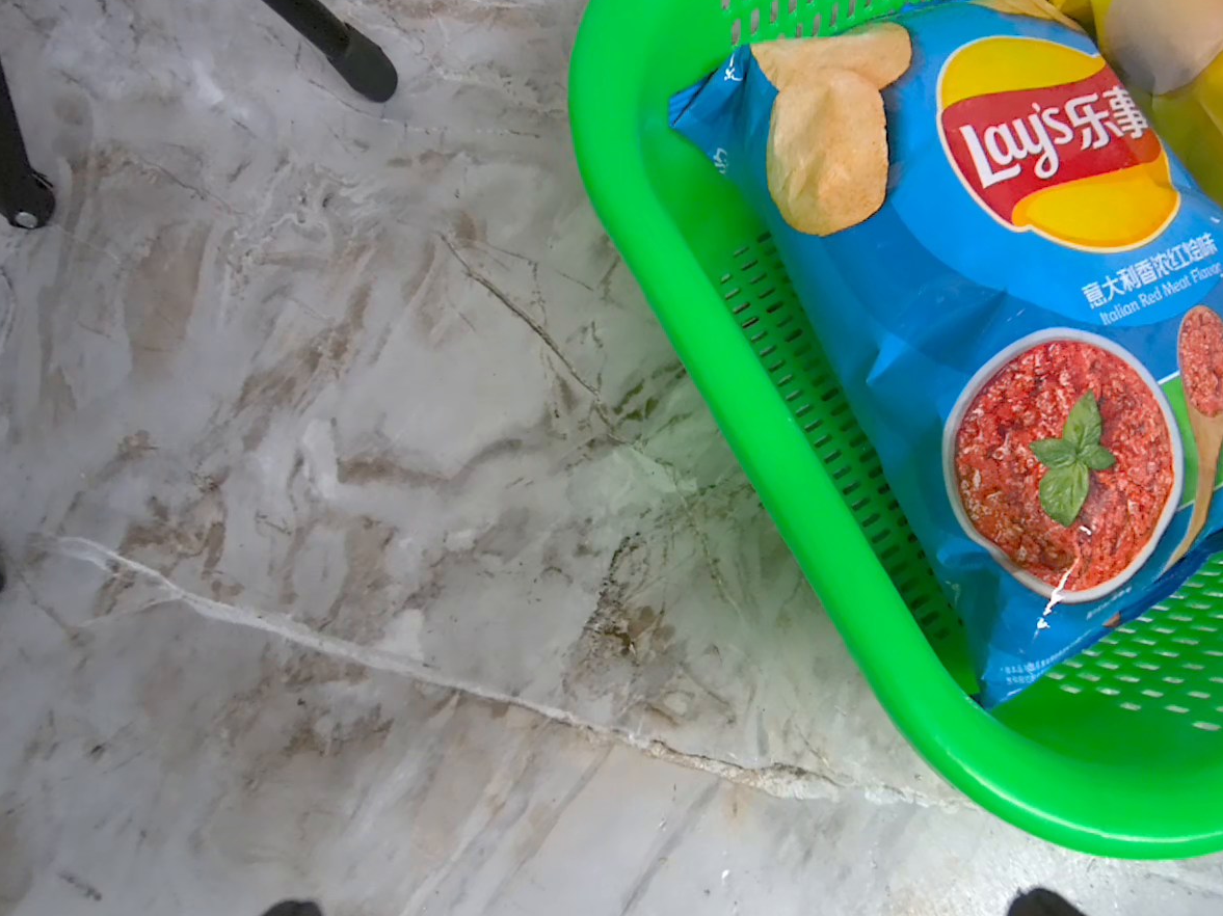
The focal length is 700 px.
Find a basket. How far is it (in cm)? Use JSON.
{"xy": [1178, 739], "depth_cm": 17.4}
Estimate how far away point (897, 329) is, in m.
0.202
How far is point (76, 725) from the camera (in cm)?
24.4
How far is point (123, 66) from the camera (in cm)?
29.0
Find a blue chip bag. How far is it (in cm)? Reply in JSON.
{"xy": [1040, 303], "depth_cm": 19.0}
